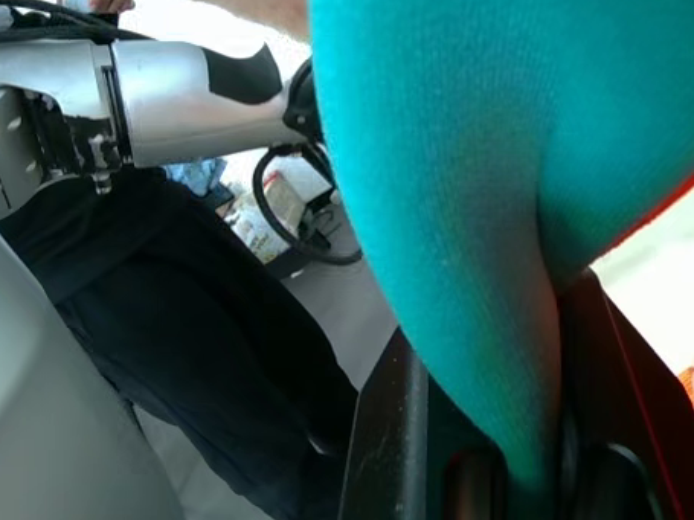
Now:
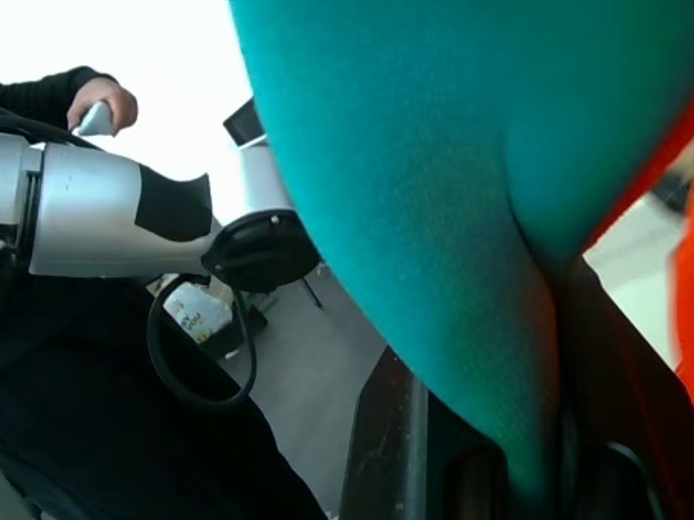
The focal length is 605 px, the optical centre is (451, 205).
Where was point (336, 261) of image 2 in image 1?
moved
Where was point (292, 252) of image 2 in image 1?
hidden
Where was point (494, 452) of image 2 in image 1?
on the gripper
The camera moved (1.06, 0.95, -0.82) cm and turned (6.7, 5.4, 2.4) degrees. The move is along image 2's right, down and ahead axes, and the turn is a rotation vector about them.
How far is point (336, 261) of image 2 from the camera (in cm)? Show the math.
Match in image 1: it moved, so can't triangulate
Estimated depth ≈ 6.0 cm
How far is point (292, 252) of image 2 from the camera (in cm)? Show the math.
Match in image 1: hidden, so can't triangulate
Estimated depth ≈ 33.9 cm
